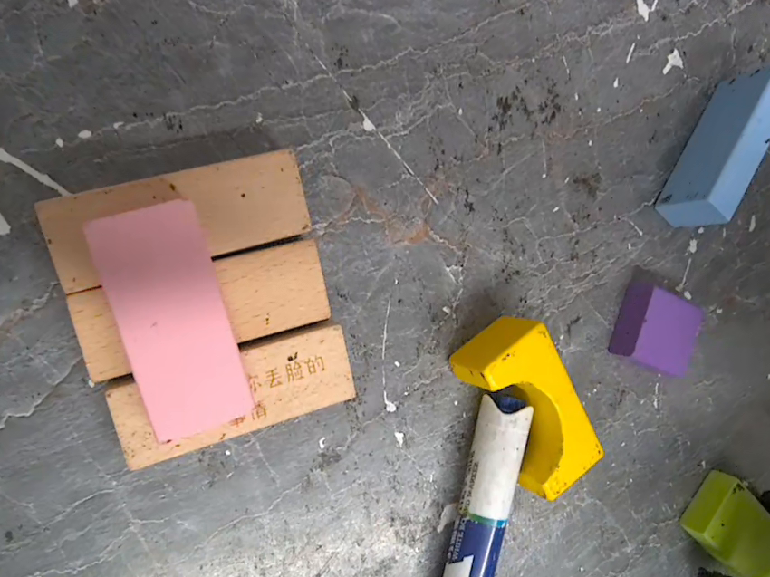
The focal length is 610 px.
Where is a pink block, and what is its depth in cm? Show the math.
Pixel: (145, 247)
Endpoints: (121, 335), (222, 299)
Size in pixels = sqrt((222 - 121)^2 + (335 - 299)^2) = 107 px
Actual size: about 2.8 cm
Depth = focal length * actual size / size in pixels = 610 * 2.8 / 107 = 16.0 cm
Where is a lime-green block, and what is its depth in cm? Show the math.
Pixel: (725, 519)
Endpoints: (713, 557), (764, 508)
Size in pixels = sqrt((764 - 713)^2 + (557 - 508)^2) = 71 px
Actual size: about 3.3 cm
Depth = focal length * actual size / size in pixels = 610 * 3.3 / 71 = 28.4 cm
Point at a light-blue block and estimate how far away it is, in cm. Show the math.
Pixel: (748, 103)
Endpoints: (696, 128), (759, 163)
Size in pixels = sqrt((759 - 696)^2 + (163 - 128)^2) = 72 px
Actual size: about 3.0 cm
Depth = focal length * actual size / size in pixels = 610 * 3.0 / 72 = 25.4 cm
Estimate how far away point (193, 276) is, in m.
0.17
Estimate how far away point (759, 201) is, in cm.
28.1
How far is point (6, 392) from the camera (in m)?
0.18
